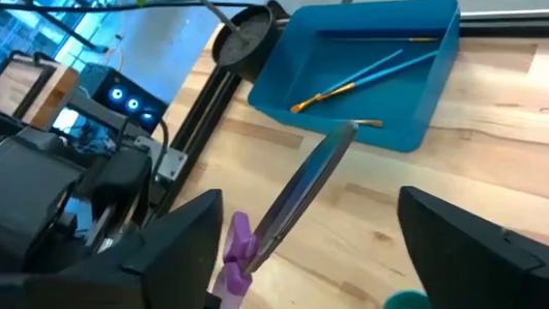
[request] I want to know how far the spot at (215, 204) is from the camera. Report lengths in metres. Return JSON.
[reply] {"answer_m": 0.097}
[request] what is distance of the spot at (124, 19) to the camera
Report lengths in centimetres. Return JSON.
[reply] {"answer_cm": 391.3}
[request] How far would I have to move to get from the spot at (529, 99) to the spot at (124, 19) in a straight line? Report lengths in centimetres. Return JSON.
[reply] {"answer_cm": 436.2}
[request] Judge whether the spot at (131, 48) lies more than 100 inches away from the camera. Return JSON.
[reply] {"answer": true}
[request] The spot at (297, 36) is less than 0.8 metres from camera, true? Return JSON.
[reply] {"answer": true}
